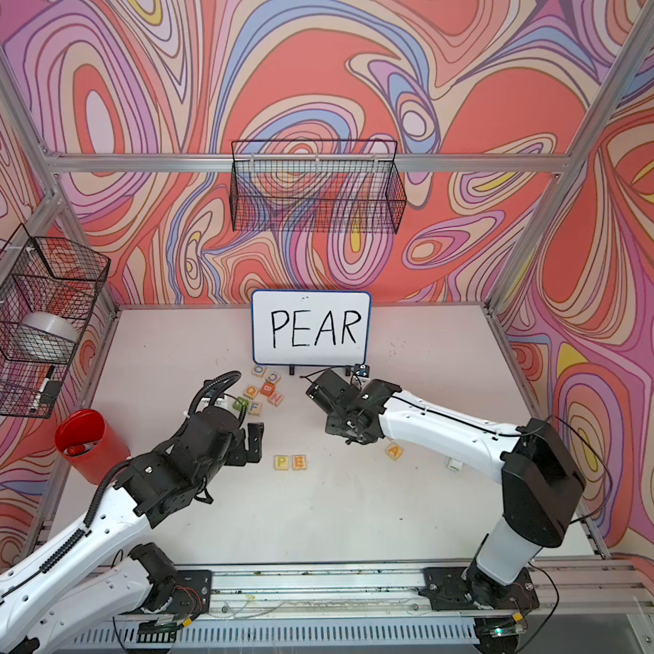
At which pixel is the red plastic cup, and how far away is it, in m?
(80, 434), 0.818 m
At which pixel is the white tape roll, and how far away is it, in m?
(42, 335), 0.707 m
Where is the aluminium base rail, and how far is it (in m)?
(377, 610), 0.738 m
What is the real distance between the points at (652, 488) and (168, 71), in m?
1.218
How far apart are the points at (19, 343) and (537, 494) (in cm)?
83.6
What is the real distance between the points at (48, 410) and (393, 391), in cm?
57.7
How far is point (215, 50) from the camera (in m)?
0.776
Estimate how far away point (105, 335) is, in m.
1.212
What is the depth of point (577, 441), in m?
0.915
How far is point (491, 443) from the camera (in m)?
0.486
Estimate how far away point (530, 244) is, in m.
1.080
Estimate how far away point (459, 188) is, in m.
0.989
